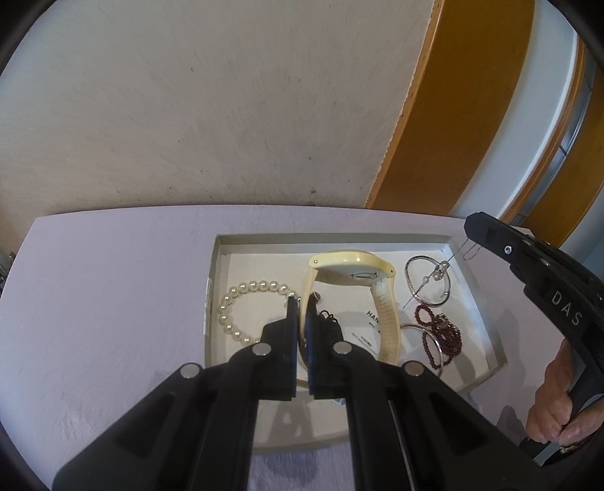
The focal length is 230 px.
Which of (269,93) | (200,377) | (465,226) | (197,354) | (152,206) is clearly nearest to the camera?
(200,377)

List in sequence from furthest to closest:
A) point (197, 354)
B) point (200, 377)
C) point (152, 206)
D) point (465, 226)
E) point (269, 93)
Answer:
point (152, 206), point (269, 93), point (197, 354), point (465, 226), point (200, 377)

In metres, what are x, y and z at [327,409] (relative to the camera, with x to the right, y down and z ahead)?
(0.022, 0.130, 0.152)

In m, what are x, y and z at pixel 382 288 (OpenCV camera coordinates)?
(0.044, 0.022, 0.118)

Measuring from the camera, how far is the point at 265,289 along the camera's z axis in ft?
0.70

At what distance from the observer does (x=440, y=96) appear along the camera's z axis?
0.19 metres

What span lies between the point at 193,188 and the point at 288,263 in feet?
0.54

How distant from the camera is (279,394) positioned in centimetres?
6.6

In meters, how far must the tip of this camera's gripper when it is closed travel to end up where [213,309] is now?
0.09

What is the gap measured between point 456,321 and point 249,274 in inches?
9.54

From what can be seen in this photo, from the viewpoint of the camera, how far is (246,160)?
0.846 feet

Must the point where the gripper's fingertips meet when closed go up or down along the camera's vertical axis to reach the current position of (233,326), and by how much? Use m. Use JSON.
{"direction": "down", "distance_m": 0.033}

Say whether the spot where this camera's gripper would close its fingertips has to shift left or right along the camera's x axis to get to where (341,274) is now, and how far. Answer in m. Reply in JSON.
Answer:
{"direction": "right", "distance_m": 0.021}

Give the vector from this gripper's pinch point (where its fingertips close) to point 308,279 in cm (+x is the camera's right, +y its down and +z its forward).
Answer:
(0.4, -2.0, -2.1)

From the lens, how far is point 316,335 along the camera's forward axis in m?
0.09

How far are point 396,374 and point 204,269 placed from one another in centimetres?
20.2

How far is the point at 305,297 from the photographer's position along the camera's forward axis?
10.7cm

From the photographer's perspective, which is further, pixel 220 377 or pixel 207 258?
pixel 207 258

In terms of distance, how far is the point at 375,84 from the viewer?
0.636 ft

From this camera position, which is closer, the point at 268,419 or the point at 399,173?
the point at 268,419

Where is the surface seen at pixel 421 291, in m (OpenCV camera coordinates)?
(0.140, 0.051, 0.239)

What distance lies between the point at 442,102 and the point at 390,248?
195 millimetres

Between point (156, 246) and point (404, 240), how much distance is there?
0.29 metres

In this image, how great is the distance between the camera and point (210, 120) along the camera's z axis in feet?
0.69

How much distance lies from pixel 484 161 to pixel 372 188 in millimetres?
212

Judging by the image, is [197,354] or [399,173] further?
[399,173]

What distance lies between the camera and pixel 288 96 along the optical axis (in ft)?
0.66
